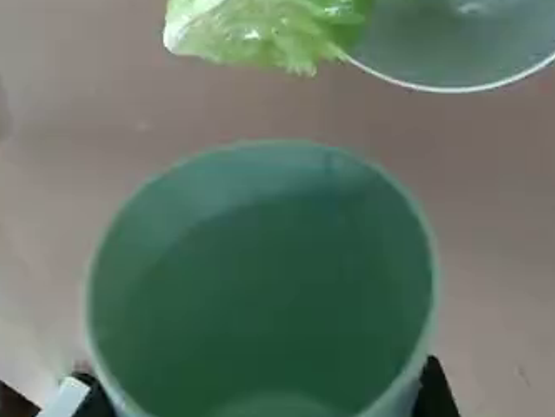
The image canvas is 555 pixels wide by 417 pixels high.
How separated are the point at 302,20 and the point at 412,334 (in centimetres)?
12.8

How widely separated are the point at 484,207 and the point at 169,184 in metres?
0.195

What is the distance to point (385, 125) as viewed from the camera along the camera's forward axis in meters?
0.296

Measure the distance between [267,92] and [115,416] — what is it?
0.228 m

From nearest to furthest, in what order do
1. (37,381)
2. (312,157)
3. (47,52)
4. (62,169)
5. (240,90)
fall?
1. (312,157)
2. (240,90)
3. (47,52)
4. (62,169)
5. (37,381)

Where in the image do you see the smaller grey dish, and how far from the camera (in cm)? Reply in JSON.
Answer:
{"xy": [495, 22], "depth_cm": 20.4}

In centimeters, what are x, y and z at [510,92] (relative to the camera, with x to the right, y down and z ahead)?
(9.2, -4.6, 24.6)

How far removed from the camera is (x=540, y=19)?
0.609 feet

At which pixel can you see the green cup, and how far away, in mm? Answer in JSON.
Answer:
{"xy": [260, 297], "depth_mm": 159}

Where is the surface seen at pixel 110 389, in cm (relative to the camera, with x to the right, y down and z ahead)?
(-2.8, 3.0, 11.2)

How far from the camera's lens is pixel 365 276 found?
143 millimetres

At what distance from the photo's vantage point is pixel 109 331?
0.420 feet

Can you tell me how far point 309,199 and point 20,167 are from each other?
507mm

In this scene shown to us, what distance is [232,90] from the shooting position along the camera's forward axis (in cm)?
34.8

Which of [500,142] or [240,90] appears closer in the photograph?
[500,142]

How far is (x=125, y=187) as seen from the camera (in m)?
0.488

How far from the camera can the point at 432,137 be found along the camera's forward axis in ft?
0.932

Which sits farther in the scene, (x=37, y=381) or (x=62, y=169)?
(x=37, y=381)

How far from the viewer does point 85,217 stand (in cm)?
56.7
